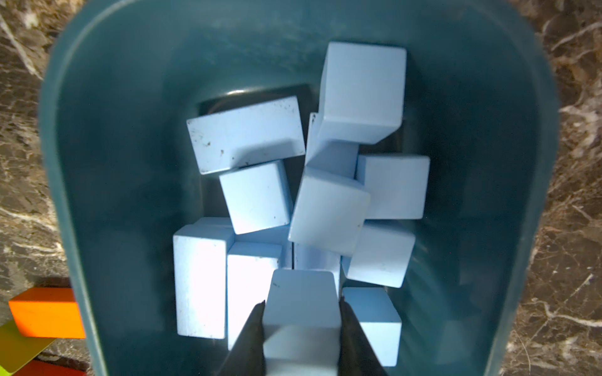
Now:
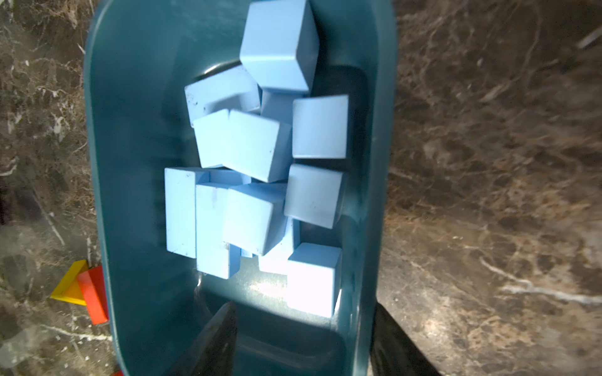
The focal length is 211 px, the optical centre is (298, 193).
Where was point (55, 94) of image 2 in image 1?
out of view
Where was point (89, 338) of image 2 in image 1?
out of view
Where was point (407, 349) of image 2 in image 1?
on the gripper
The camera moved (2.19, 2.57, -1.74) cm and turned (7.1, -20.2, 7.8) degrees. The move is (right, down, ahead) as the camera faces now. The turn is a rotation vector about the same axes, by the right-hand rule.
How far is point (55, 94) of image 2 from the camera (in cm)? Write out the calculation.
Match in image 1: out of view, so can't triangulate
Depth ≈ 24.1 cm
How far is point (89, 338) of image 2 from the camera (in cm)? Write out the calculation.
Match in image 1: out of view, so can't triangulate
Depth ≈ 29.2 cm
